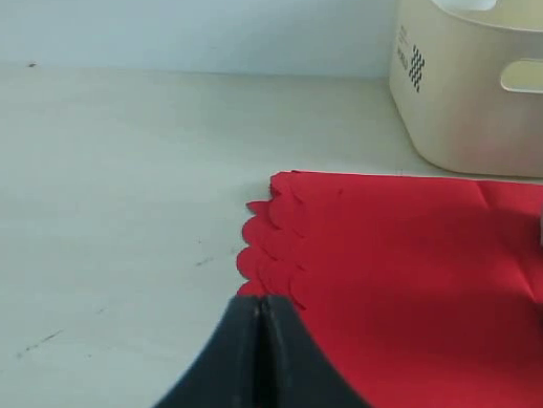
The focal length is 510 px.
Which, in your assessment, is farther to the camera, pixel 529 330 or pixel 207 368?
pixel 529 330

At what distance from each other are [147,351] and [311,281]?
119 mm

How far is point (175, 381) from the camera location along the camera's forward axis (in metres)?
0.30

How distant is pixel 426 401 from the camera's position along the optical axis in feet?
0.96

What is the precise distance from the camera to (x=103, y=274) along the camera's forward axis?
361mm

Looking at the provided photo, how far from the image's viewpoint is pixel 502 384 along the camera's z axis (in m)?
0.30

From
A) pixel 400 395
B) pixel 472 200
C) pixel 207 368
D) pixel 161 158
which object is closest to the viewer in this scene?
pixel 207 368

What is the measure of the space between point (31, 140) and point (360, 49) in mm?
393

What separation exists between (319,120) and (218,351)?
1.625 ft

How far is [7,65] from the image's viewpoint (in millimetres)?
648

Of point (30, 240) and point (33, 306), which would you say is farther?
point (30, 240)

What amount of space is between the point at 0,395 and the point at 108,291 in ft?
0.29

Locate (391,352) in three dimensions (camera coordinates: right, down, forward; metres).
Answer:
(0.072, 0.090, 0.316)

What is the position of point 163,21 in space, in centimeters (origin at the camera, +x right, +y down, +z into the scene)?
(-13.1, -22.0, 61.8)

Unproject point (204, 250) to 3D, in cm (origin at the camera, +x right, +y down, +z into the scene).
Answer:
(-5.0, 3.5, 38.6)

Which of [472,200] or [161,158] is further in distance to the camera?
[161,158]

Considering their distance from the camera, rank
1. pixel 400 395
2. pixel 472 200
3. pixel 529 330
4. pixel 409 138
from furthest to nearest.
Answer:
pixel 409 138 → pixel 472 200 → pixel 529 330 → pixel 400 395

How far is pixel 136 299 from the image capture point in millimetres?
344

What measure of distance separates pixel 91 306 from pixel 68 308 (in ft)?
0.05

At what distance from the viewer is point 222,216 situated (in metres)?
0.42

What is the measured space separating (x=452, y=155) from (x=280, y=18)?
0.886 ft

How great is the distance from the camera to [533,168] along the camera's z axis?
1.569 feet

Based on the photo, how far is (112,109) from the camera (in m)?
0.56
